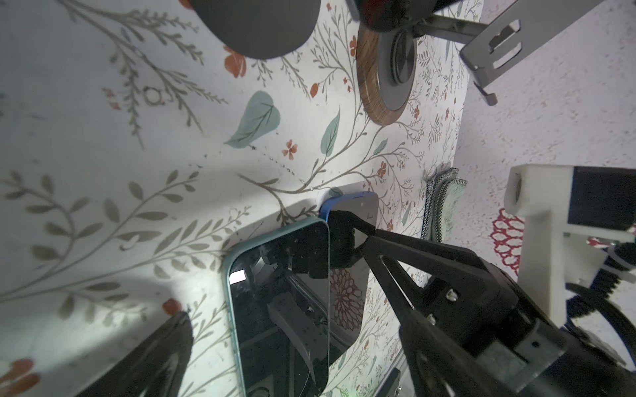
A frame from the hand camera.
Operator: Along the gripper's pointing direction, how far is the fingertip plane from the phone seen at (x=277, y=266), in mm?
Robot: 28 mm.
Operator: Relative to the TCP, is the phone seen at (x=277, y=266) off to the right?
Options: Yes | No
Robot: No
